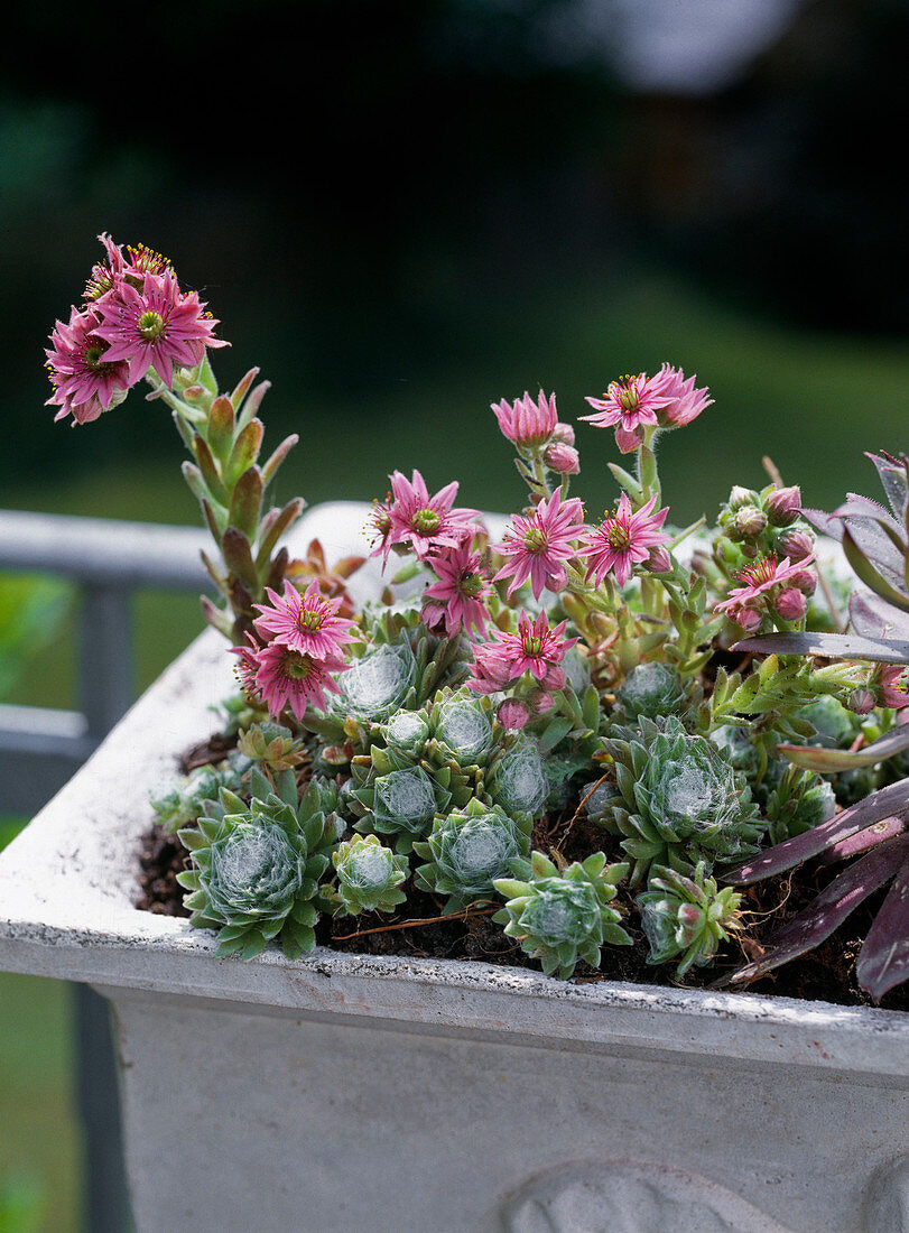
Measured across, the pink flower located at (x=156, y=327) comes to 24 millimetres.
The physical width of the houseleek rosette located at (x=259, y=872) comes out to 34 millimetres.
